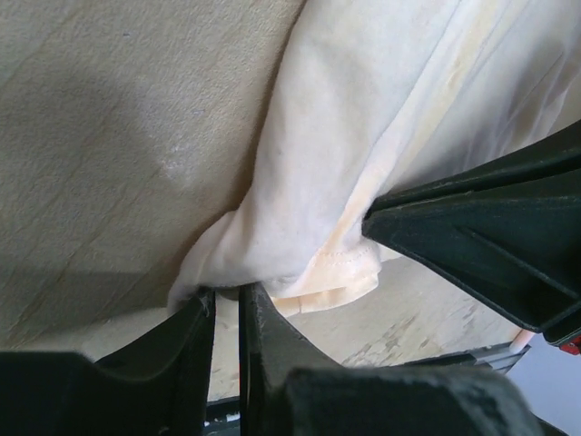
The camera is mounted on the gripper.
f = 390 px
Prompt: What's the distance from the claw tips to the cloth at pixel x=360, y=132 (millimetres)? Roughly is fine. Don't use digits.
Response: Seventy-two millimetres

